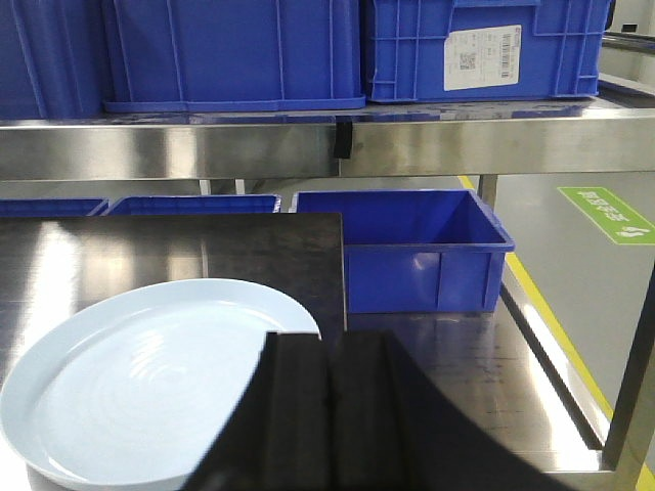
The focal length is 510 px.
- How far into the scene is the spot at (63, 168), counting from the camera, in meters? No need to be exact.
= 0.53
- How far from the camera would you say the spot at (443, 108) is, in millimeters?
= 631
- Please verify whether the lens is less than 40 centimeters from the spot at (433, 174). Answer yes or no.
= no
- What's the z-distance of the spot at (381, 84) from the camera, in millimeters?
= 657
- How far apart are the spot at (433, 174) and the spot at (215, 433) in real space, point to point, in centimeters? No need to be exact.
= 37
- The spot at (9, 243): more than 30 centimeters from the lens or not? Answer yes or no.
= yes
